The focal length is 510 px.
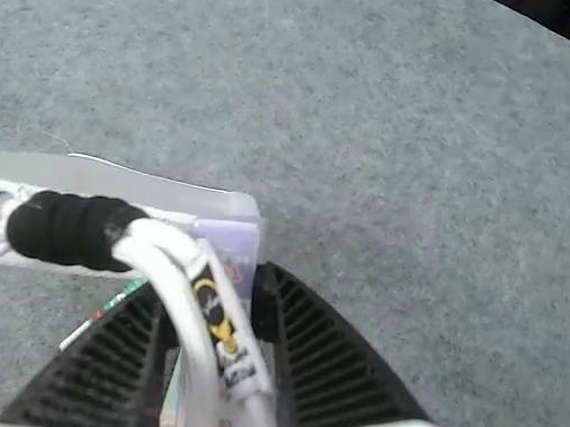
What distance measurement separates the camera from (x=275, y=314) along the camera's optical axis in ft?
0.387

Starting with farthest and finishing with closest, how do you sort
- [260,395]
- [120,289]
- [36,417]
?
1. [120,289]
2. [260,395]
3. [36,417]

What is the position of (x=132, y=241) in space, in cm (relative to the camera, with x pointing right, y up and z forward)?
(-3.5, -0.6, 11.8)

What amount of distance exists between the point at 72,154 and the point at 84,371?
28.1 centimetres

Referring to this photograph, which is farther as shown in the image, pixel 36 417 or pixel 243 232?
pixel 243 232

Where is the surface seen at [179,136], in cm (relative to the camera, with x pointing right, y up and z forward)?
(-7.4, 5.4, 35.7)

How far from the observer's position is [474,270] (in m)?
0.356

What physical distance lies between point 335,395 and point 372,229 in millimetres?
270

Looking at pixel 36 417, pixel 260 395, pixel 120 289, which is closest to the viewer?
pixel 36 417

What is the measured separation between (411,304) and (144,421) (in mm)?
278

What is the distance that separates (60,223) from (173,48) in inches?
11.16

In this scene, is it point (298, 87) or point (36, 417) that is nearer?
point (36, 417)

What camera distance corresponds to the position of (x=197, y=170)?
351mm

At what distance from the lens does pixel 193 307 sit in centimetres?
11.2

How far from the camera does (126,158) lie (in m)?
0.346

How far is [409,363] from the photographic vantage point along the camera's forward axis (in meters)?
0.332

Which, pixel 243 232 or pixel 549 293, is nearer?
pixel 243 232

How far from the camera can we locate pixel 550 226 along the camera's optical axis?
374 mm

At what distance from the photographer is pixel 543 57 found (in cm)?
41.8

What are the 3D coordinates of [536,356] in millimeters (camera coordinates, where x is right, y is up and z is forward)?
(161, -92, 344)

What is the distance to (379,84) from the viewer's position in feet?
1.284

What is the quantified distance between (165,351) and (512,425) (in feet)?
0.965

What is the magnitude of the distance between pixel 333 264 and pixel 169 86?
0.567 feet
